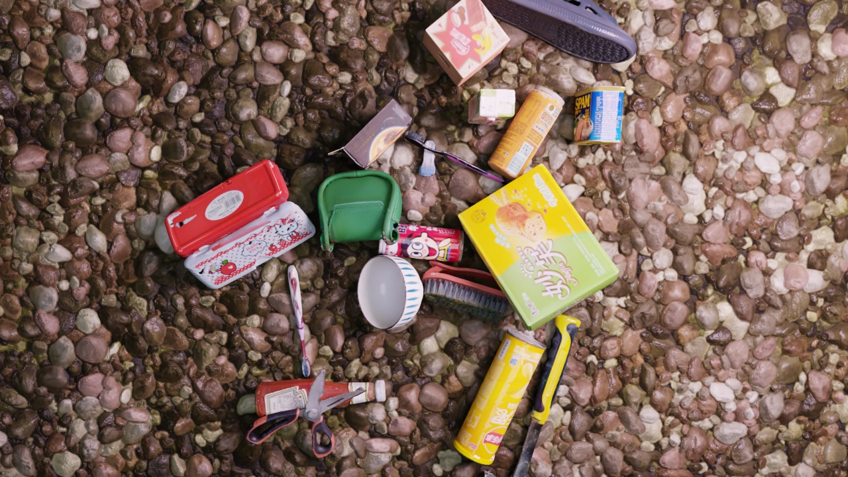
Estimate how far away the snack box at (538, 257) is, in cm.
93.5
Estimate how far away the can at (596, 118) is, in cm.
95.1
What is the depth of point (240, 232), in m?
0.900
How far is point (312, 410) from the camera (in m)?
0.948
